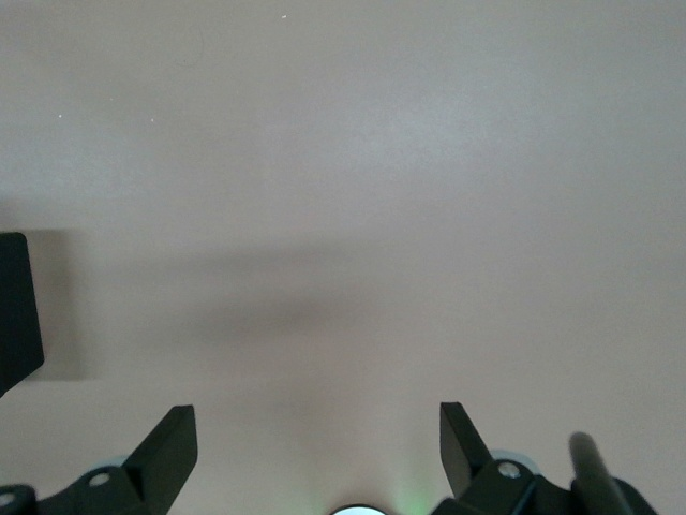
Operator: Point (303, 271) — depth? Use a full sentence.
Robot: Seen from the camera, point (303, 271) lies at a depth of 25 inches.
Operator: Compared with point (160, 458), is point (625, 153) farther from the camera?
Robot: Yes.
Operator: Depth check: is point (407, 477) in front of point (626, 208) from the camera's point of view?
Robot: No.
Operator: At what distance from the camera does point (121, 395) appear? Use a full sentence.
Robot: Looking through the camera, point (121, 395) is about 27 inches away.
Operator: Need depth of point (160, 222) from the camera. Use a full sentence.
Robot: In camera coordinates, point (160, 222) has a depth of 25 inches.
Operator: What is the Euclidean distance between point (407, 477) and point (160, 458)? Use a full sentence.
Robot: A straight line from point (407, 477) to point (160, 458) would be 27 inches long.
